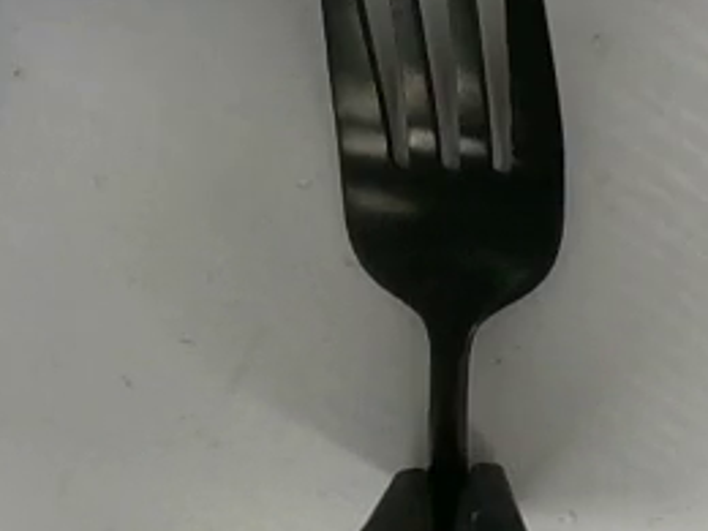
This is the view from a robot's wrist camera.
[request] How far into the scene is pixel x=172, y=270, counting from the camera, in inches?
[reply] roughly 5.8 inches
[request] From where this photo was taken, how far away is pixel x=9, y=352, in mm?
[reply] roughly 159 millimeters
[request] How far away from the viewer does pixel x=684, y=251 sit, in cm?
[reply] roughly 12.6 centimeters
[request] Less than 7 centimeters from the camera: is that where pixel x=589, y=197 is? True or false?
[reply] false
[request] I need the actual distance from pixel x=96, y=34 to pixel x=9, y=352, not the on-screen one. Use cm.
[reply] roughly 5.0 centimeters
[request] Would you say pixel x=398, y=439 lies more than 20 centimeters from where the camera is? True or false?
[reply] false
